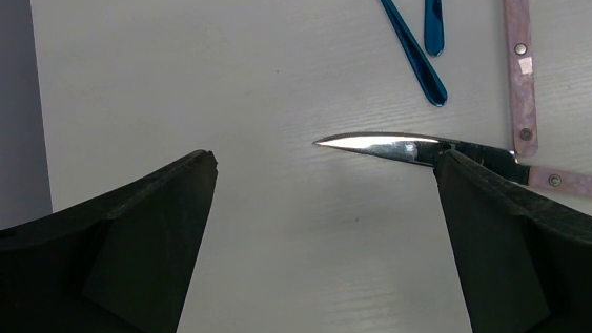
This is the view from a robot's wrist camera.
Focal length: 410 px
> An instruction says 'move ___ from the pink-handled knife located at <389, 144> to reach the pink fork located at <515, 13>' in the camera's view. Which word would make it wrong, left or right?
Left.
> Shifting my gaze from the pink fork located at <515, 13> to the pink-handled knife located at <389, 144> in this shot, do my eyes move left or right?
Left.
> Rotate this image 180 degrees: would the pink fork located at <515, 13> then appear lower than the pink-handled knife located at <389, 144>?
Yes.
